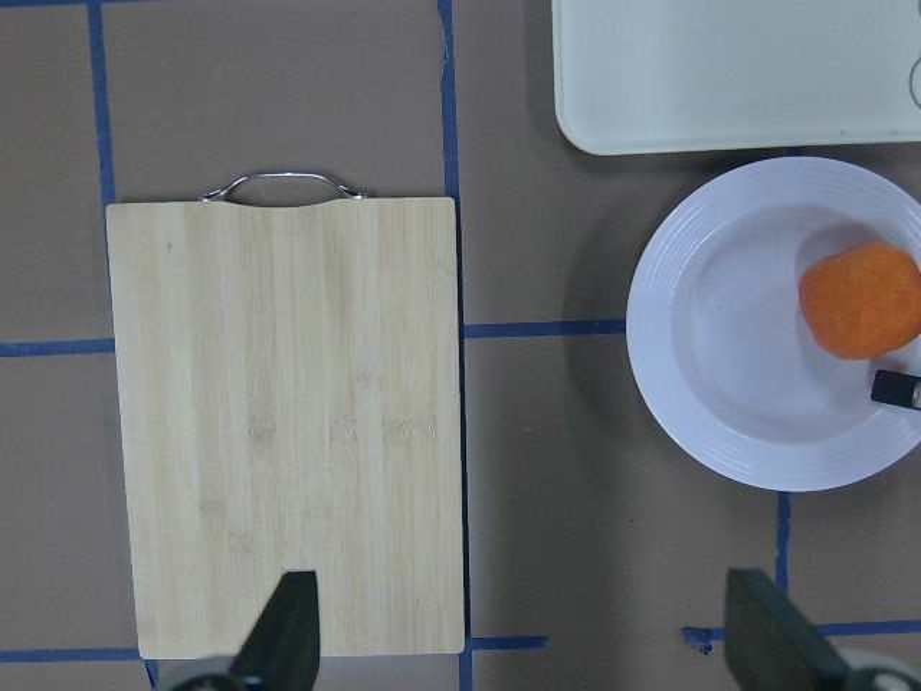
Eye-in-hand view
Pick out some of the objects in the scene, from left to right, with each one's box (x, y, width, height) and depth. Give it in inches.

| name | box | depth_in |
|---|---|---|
| wooden cutting board | [108, 199, 357, 460] | 18.4 |
| white tray | [553, 0, 368, 154] | 18.0 |
| white plate | [626, 157, 295, 334] | 18.4 |
| orange plush toy | [799, 242, 122, 118] | 16.8 |

